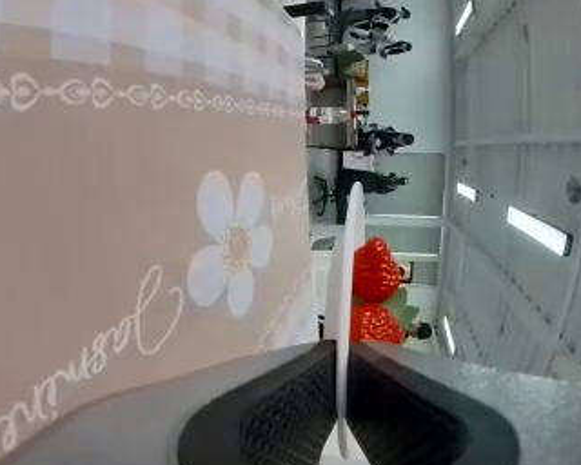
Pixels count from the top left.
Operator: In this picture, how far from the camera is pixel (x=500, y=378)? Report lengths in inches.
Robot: 2.3 inches
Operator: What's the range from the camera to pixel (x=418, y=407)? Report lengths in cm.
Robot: 6.5 centimeters
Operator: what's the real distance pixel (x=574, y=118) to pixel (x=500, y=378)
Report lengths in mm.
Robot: 3042 millimeters
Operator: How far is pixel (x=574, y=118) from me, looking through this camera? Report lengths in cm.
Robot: 152.9 centimeters
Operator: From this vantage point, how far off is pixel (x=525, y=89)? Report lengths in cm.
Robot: 225.2 centimeters
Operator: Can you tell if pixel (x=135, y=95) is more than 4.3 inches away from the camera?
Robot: Yes
